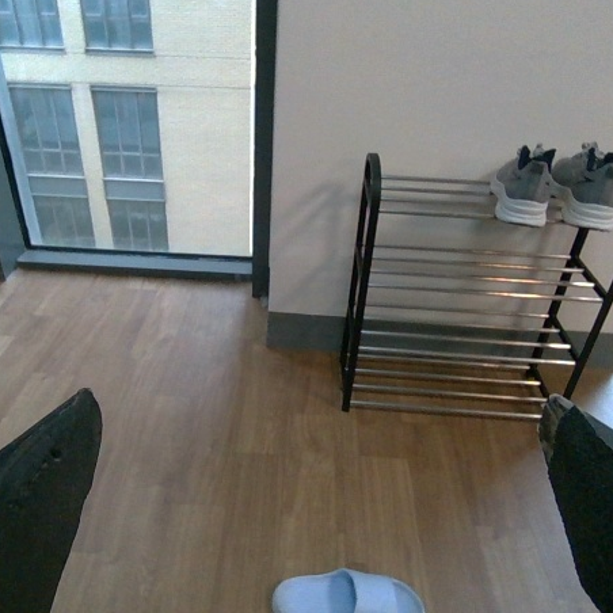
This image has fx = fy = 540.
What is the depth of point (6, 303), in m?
1.519
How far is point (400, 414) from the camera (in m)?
1.135
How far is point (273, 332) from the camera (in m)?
1.348
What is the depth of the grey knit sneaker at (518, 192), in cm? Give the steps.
Actual size ≈ 13.9 cm
Endpoints: (514, 223), (525, 145)
Size in pixels = √((525 - 514)² + (223 - 145)²) = 79 px
Distance from the camera = focal length · actual size / size in pixels = 540 · 13.9 / 79 = 95.0 cm
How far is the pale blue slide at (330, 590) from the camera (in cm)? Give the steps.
Actual size ≈ 20.7 cm
Endpoints: (275, 590), (412, 590)
Size in pixels = 412 - 275 = 137 px
Distance from the camera = focal length · actual size / size in pixels = 540 · 20.7 / 137 = 81.6 cm
